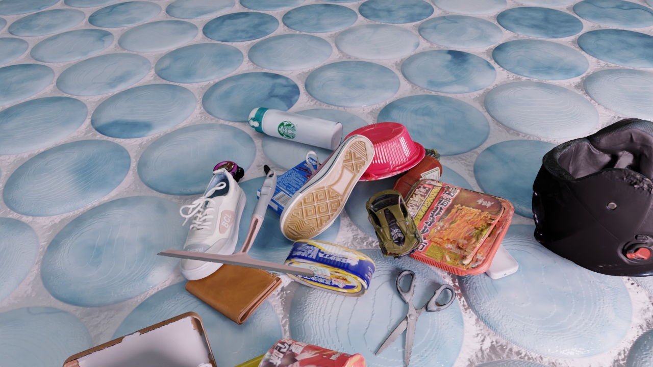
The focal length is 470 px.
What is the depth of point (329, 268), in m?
0.752
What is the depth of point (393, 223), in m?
0.766
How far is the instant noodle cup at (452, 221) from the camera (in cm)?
80.6
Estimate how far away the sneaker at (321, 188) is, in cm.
89.5
